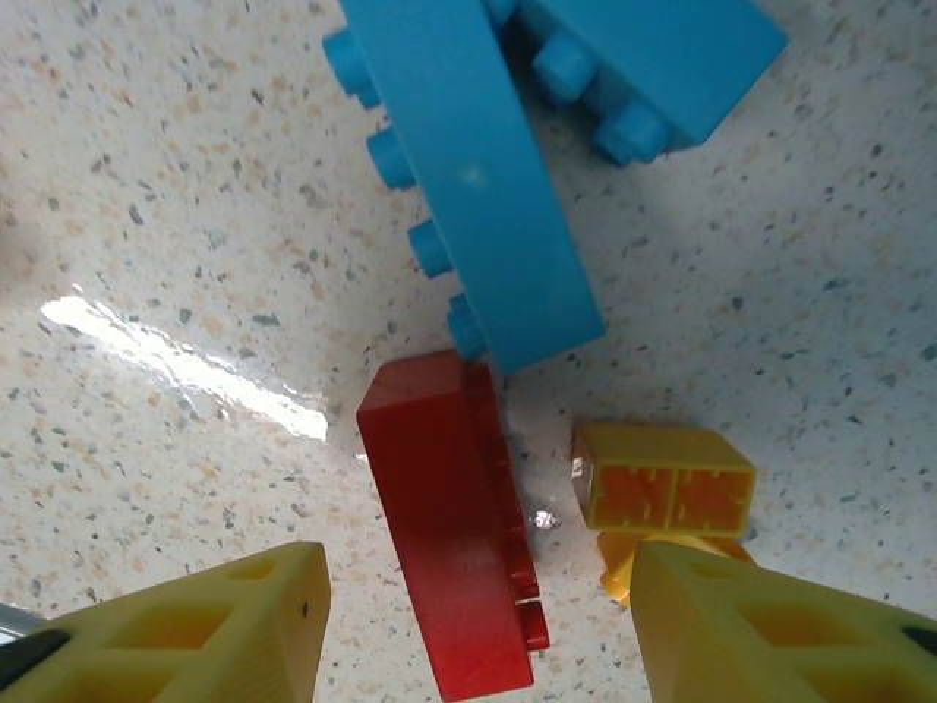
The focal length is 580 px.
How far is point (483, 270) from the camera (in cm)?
9.2
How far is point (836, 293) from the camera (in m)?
0.125
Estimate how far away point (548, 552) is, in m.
0.141
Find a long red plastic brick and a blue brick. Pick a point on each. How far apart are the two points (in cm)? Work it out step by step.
Long red plastic brick: at (428, 413), depth ≈ 9.9 cm
Blue brick: at (425, 59), depth ≈ 8.4 cm
Gap across the image ≈ 5.4 cm
Depth gap = 9.9 − 8.4 = 1.5 cm
Total distance = √(gap across the image² + depth gap²) = √(5.4² + 1.5²) = 5.6 cm
